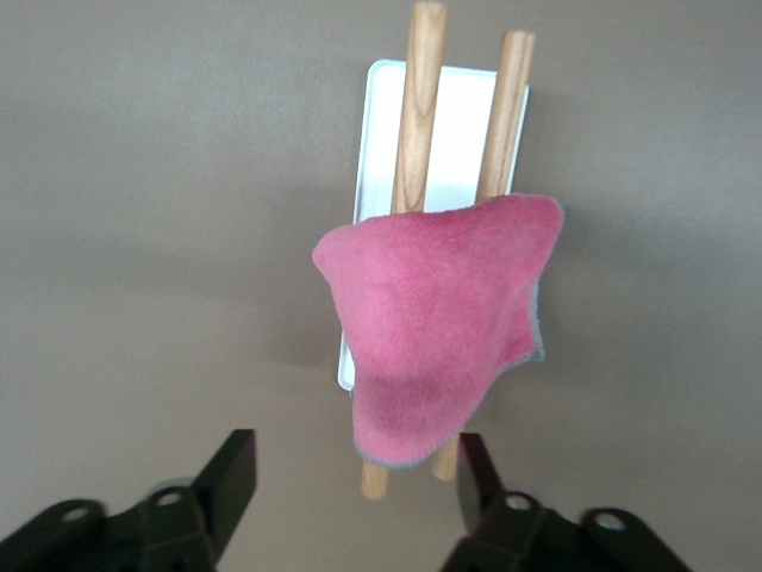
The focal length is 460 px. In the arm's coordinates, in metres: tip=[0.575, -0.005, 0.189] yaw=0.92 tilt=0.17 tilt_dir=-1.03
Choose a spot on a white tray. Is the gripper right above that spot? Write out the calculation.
White tray: pixel (464, 100)
Where the gripper would land: (370, 390)
Offset right in the image ≈ 0.057 m
Offset up in the image ≈ 0.149 m
Image right, in the arm's axes = (cos(yaw), sin(yaw)) = (cos(0.92), sin(0.92)) = (0.606, 0.796)
Image up, in the arm's axes = (-sin(yaw), cos(yaw)) = (-0.796, 0.606)
Move = offset right × image right + offset up × image up = 0.057 × (0.606, 0.796) + 0.149 × (-0.796, 0.606) = (-0.084, 0.136) m
New position = tip + move = (0.575, -0.005) + (-0.084, 0.136) = (0.491, 0.131) m
Length of the move = √((-0.084)² + 0.136²) = 0.160 m
Lined up (within 0.02 m)? 0.160 ≥ 0.02, so no
